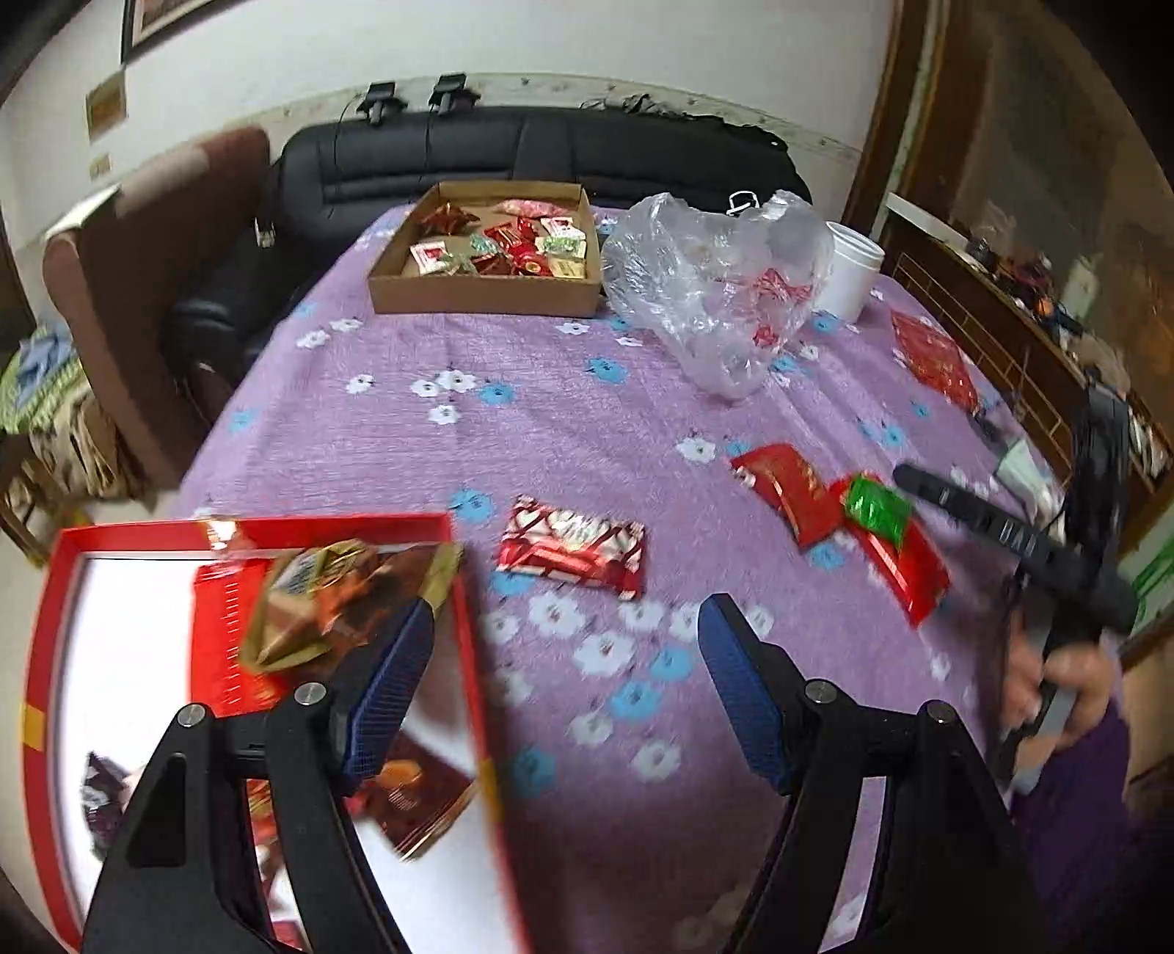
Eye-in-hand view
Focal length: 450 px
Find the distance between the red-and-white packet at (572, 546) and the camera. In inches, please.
Approximately 8.6 in.

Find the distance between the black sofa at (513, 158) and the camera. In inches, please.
Approximately 43.7 in.

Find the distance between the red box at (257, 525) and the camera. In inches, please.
Approximately 7.1 in.

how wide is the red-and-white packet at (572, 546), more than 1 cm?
yes

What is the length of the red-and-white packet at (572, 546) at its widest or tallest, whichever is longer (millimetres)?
Roughly 71 mm at its longest.

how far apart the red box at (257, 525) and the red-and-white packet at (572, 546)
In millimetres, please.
About 156 mm, straight-line.

